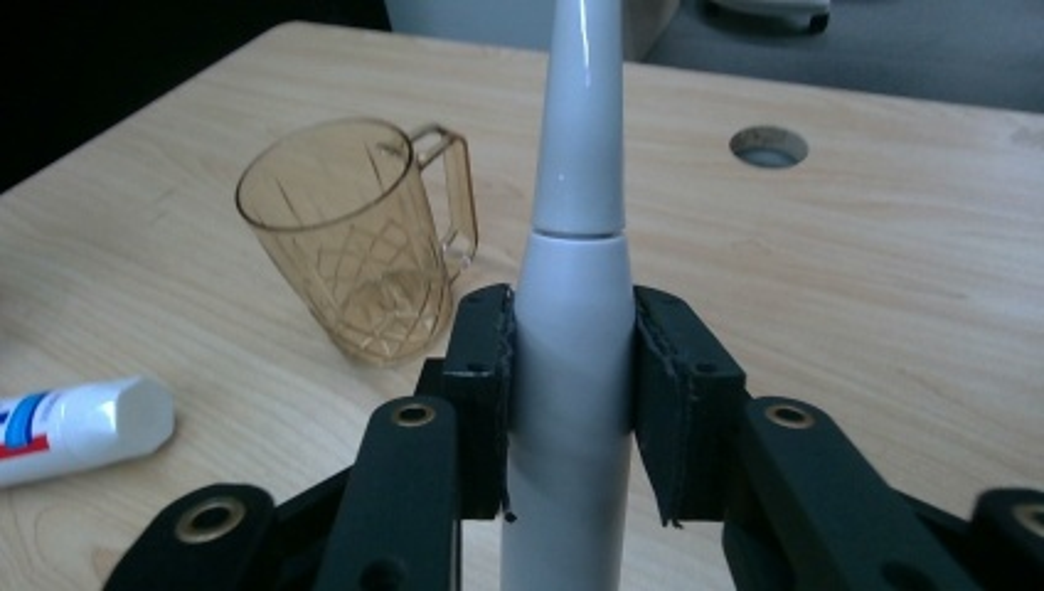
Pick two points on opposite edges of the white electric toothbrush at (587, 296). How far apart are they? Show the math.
Actual size ≈ 1.9 cm
Opposite edges: (515, 292), (631, 299)
Apparent size = √((631 - 515)² + (299 - 292)²) = 116 px
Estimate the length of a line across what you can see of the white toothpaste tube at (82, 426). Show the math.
Actual size ≈ 3.9 cm
Opposite edges: (74, 386), (92, 468)
Apparent size = √((92 - 74)² + (468 - 386)²) = 84 px
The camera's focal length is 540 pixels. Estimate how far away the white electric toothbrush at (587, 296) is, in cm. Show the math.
Depth = focal length × actual size / apparent size = 540 × 1.9 / 116 = 8.8 cm
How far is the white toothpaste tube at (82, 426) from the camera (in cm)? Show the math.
Depth = focal length × actual size / apparent size = 540 × 3.9 / 84 = 25.1 cm
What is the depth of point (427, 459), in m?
0.06
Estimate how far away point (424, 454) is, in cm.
6.2
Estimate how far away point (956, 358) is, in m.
0.24
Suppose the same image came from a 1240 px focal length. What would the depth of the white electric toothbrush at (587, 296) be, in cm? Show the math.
Depth = focal length × actual size / apparent size = 1240 × 1.9 / 116 = 20.3 cm
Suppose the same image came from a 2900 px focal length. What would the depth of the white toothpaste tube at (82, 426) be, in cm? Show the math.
Depth = focal length × actual size / apparent size = 2900 × 3.9 / 84 = 134.6 cm
